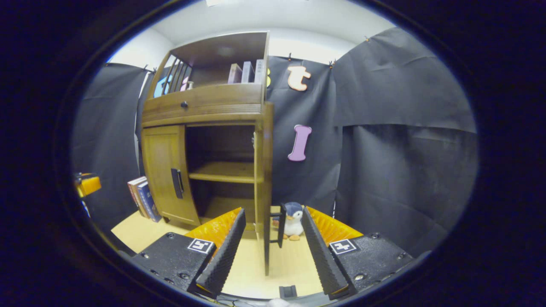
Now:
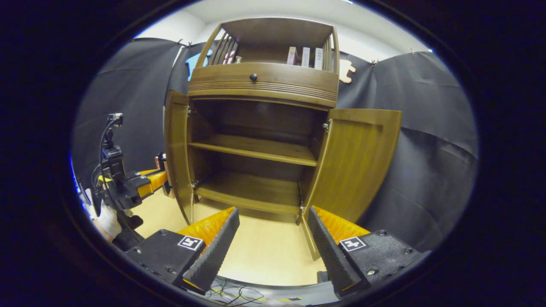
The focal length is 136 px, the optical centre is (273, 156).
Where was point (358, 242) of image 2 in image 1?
on the gripper
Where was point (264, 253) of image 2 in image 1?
out of view
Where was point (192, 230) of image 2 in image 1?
on the gripper
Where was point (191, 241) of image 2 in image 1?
on the gripper
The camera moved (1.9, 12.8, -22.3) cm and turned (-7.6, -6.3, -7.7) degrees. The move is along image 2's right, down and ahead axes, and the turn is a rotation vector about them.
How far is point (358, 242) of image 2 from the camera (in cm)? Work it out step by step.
In image 1: it moves with the camera, so can't triangulate
Estimated depth ≈ 6.1 cm
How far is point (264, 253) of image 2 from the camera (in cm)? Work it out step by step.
In image 1: out of view, so can't triangulate
Estimated depth ≈ 39.7 cm
